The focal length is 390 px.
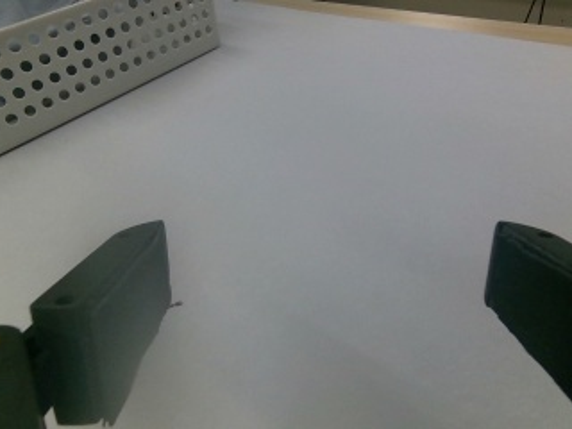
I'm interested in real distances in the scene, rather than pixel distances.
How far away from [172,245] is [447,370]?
0.490ft

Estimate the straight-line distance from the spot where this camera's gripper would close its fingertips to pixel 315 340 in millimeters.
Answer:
71

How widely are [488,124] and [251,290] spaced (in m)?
0.195

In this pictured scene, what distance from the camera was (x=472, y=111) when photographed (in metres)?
0.272

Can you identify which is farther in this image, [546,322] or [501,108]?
[501,108]

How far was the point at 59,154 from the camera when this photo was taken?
0.305 m

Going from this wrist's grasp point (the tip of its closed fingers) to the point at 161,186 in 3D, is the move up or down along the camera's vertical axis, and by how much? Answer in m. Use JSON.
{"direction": "up", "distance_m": 0.025}

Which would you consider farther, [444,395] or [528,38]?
[528,38]

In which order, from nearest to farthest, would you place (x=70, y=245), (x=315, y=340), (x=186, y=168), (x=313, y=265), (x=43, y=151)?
(x=315, y=340), (x=313, y=265), (x=70, y=245), (x=186, y=168), (x=43, y=151)

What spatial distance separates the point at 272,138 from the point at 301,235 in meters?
0.099

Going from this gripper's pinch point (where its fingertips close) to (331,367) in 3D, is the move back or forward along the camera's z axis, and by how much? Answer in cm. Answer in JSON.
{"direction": "forward", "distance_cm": 4.3}

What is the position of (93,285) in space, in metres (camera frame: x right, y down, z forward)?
(-0.034, 0.012, 0.069)

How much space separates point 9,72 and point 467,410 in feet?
1.202

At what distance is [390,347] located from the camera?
6.23 inches

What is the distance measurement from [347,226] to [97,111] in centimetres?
26.7

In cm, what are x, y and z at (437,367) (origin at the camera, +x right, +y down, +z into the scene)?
(5.9, 6.0, 15.0)

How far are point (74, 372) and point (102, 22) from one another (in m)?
0.346

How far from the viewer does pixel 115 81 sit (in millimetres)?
358

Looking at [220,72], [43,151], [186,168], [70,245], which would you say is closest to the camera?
[70,245]

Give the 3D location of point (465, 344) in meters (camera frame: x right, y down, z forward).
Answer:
(0.072, 0.052, 0.155)

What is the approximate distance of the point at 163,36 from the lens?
0.374 meters

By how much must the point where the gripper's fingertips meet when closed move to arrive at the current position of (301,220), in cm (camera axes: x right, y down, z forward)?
(-0.2, -0.3, 10.5)

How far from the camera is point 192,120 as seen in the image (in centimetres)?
31.6

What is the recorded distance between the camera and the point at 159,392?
0.158 metres

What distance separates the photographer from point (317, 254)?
19.9cm

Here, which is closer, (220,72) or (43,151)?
(43,151)

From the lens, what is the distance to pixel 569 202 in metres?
0.200
